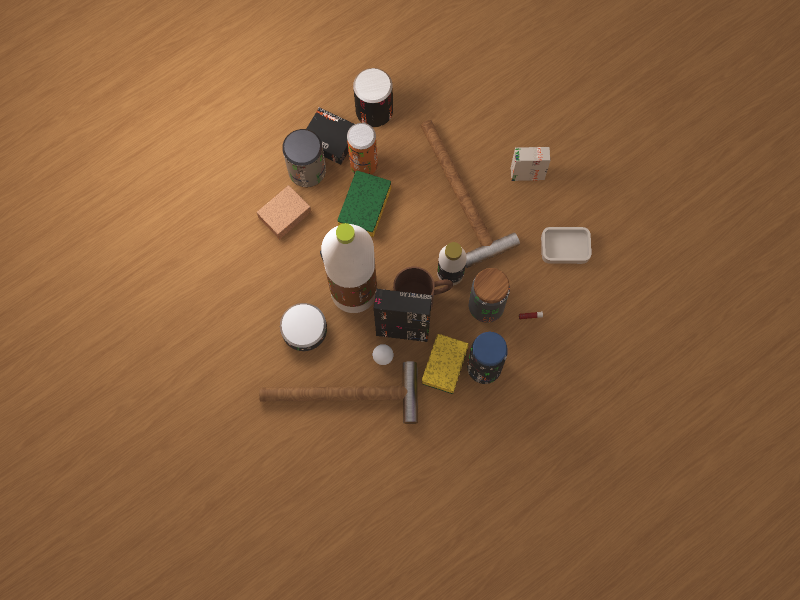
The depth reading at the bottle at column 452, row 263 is 1.93 metres.
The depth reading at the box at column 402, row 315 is 1.85 metres.
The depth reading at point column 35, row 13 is 2.21 metres.
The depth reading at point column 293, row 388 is 1.95 metres.
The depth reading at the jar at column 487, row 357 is 1.84 metres.
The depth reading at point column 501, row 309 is 1.95 metres.
